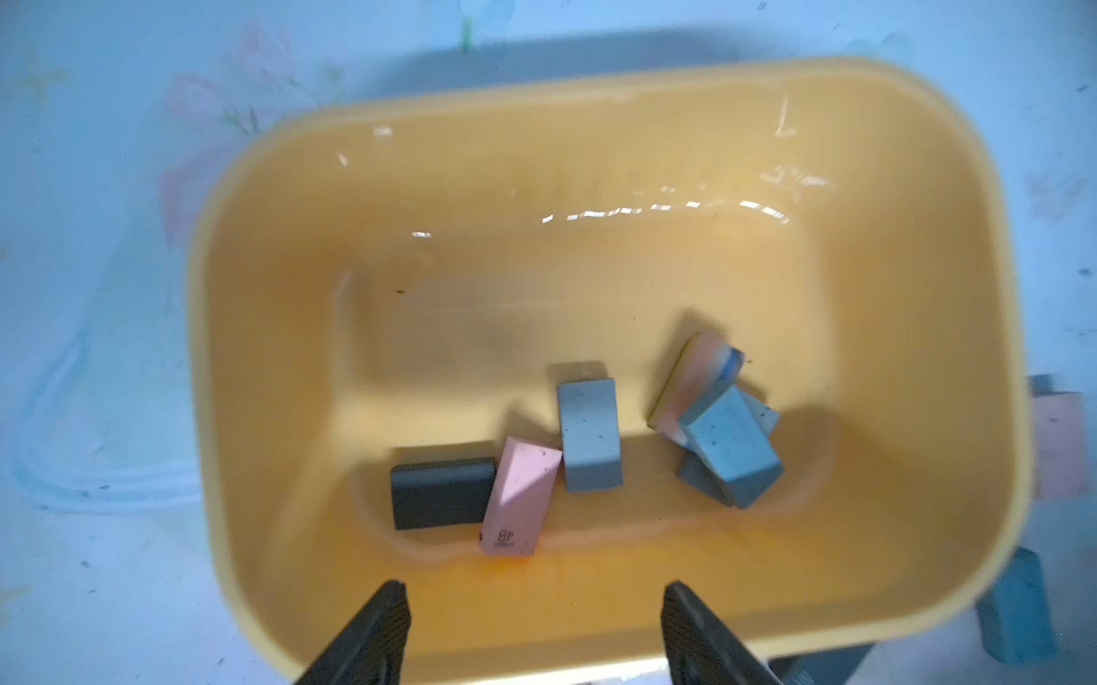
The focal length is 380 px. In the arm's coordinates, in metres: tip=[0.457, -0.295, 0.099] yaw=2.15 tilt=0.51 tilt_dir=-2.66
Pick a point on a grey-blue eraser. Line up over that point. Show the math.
Grey-blue eraser: pixel (588, 398)
Spot straight below the gripper: (531, 497)
Gap right in the image ~ 0.023 m
Gap up in the image ~ 0.037 m
Image right, in the arm's axes = (cos(yaw), sin(yaw)) = (cos(2.15), sin(2.15)) = (-0.547, 0.837)
Image up, in the arm's axes = (-sin(yaw), cos(yaw)) = (-0.837, -0.547)
Move = gap right * image right + gap up * image up = 0.023 * (-0.547, 0.837) + 0.037 * (-0.837, -0.547) = (-0.044, -0.001) m
New position = tip + move = (0.457, -0.295) + (-0.044, -0.001) = (0.413, -0.296) m
Distance to move = sqrt((-0.044)**2 + (-0.001)**2) = 0.044 m
Already lined up (within 0.02 m)? 0.044 >= 0.02, so no
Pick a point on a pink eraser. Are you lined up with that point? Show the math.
Pink eraser: pixel (523, 476)
Spot straight below the gripper: (531, 497)
Gap right in the image ~ -0.003 m
Gap up in the image ~ 0.008 m
Image right, in the arm's axes = (cos(yaw), sin(yaw)) = (cos(2.15), sin(2.15)) = (-0.547, 0.837)
Image up, in the arm's axes = (-sin(yaw), cos(yaw)) = (-0.837, -0.547)
Move = gap right * image right + gap up * image up = -0.003 * (-0.547, 0.837) + 0.008 * (-0.837, -0.547) = (-0.005, -0.007) m
New position = tip + move = (0.457, -0.295) + (-0.005, -0.007) = (0.452, -0.302) m
Distance to move = sqrt((-0.005)**2 + (-0.007)**2) = 0.009 m
Lined up (within 0.02 m)? 0.009 < 0.02, so yes
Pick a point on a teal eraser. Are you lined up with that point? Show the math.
Teal eraser: pixel (721, 429)
Spot straight below the gripper: (531, 497)
Gap right in the image ~ 0.073 m
Gap up in the image ~ 0.026 m
Image right, in the arm's axes = (cos(yaw), sin(yaw)) = (cos(2.15), sin(2.15)) = (-0.547, 0.837)
Image up, in the arm's axes = (-sin(yaw), cos(yaw)) = (-0.837, -0.547)
Move = gap right * image right + gap up * image up = 0.073 * (-0.547, 0.837) + 0.026 * (-0.837, -0.547) = (-0.062, 0.047) m
New position = tip + move = (0.457, -0.295) + (-0.062, 0.047) = (0.395, -0.248) m
Distance to move = sqrt((-0.062)**2 + 0.047**2) = 0.078 m
Lined up (within 0.02 m)? 0.078 >= 0.02, so no
